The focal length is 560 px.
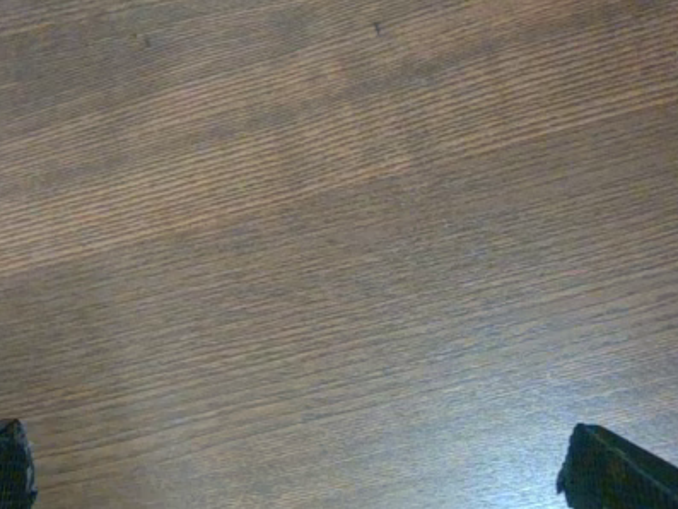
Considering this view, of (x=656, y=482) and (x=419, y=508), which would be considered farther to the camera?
(x=419, y=508)

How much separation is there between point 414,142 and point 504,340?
0.103 metres

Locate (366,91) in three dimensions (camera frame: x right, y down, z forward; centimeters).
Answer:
(1.3, -7.8, 26.6)

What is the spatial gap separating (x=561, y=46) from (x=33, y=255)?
273mm

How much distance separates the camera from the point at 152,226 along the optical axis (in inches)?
10.21

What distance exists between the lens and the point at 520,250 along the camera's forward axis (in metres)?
0.270

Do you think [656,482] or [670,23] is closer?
[656,482]

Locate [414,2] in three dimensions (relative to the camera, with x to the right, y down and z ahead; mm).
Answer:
(36, -121, 268)

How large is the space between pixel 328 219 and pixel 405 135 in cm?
5.4

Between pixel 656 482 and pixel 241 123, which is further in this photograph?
pixel 241 123

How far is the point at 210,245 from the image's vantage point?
26.1cm

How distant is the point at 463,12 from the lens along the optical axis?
10.59 inches

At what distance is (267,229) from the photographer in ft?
0.861

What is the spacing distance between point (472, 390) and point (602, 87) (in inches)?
6.18

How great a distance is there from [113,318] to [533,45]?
9.46 inches

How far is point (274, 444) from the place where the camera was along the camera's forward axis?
262 millimetres

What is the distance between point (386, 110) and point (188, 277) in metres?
0.124

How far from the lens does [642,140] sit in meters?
0.274

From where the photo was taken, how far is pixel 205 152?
0.856 ft

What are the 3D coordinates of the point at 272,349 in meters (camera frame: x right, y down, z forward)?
(-0.032, 0.045, 0.262)

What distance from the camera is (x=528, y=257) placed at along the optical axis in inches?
10.63
